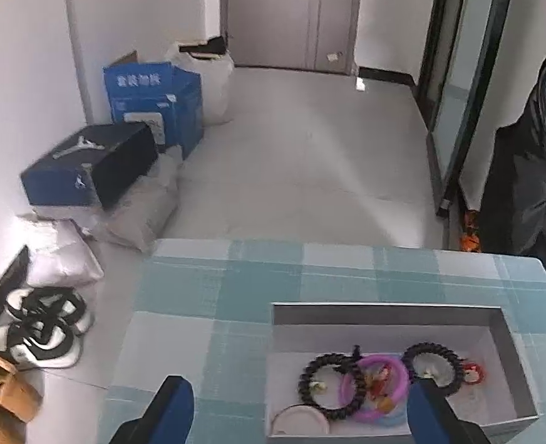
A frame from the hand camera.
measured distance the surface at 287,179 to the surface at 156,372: 108.3 centimeters
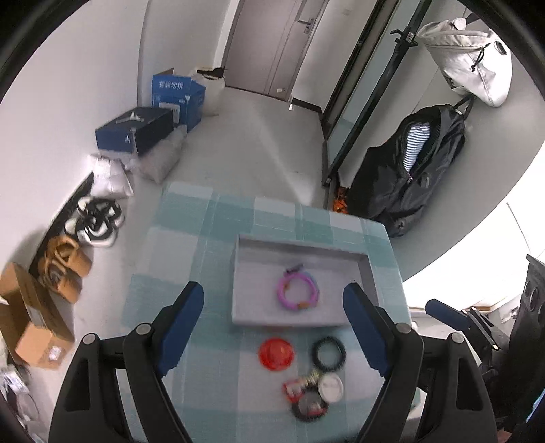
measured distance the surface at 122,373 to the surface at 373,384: 32.7 centimeters
